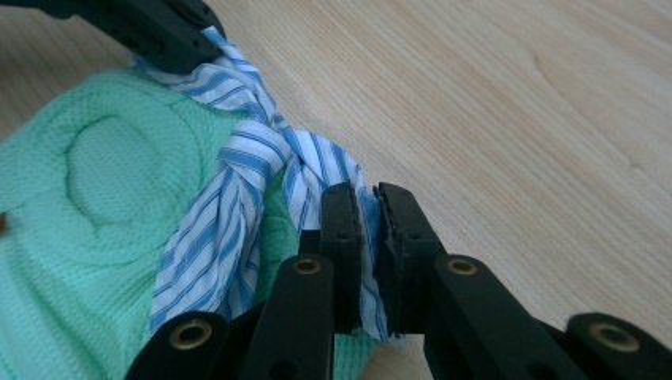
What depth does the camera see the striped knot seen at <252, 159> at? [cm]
9.3 cm.
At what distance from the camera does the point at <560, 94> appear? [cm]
14.1 cm.
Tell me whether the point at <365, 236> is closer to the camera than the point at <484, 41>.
Yes.
